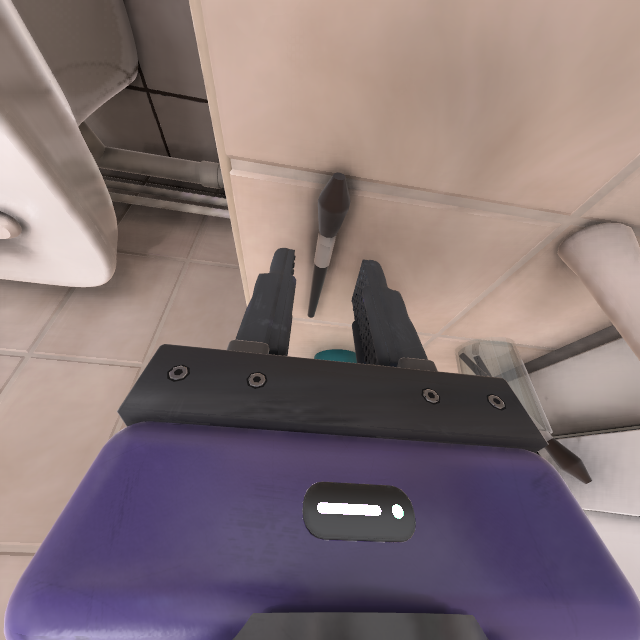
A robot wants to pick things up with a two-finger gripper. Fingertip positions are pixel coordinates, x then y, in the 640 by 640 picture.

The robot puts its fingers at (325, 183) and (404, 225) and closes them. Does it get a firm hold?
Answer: No

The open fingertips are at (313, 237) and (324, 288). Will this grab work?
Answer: No

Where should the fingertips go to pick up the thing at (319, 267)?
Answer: [[297, 260], [341, 267]]

